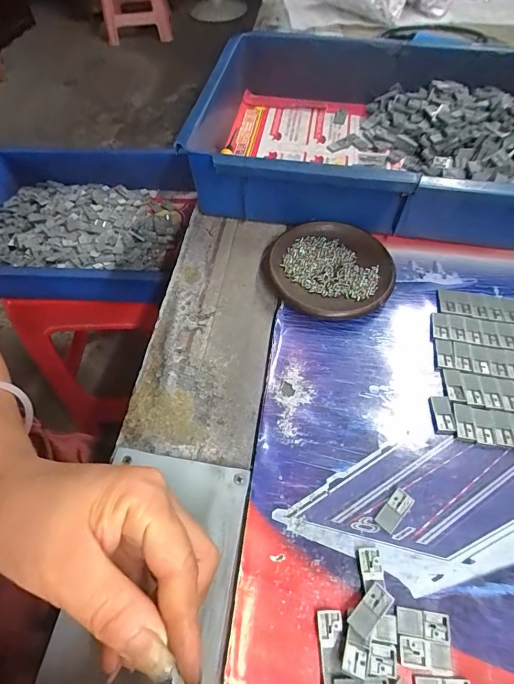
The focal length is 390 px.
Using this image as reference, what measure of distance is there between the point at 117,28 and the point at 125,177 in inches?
82.63

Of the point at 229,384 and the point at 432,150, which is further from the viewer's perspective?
the point at 432,150

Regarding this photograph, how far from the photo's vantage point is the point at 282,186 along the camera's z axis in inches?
13.92

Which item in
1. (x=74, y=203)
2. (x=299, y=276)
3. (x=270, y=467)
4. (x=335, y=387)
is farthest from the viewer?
(x=74, y=203)

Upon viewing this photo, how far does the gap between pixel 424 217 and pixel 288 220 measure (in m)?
0.129

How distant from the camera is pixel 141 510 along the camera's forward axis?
6.81 inches

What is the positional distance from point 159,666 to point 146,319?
0.505 metres

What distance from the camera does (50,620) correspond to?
257 millimetres

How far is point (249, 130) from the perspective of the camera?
19.51 inches

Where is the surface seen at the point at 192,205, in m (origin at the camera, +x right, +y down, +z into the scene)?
(-0.113, -0.239, 0.683)

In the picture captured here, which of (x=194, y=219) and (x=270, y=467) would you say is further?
(x=194, y=219)

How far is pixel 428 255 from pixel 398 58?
0.283 m

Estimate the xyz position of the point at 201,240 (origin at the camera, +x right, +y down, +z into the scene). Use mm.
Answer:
(-57, -103, 396)

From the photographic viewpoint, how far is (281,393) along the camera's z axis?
0.989ft

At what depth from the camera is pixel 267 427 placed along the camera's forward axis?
0.932 feet

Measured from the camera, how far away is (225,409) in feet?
0.975

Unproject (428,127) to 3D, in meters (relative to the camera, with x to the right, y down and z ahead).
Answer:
(0.200, -0.251, 0.456)

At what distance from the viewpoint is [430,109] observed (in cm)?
46.2

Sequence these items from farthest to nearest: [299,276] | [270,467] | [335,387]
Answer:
[299,276]
[335,387]
[270,467]

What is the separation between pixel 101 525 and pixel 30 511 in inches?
1.17

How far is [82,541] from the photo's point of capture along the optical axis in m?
0.165

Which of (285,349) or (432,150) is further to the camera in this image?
(432,150)

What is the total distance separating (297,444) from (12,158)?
73.6 centimetres
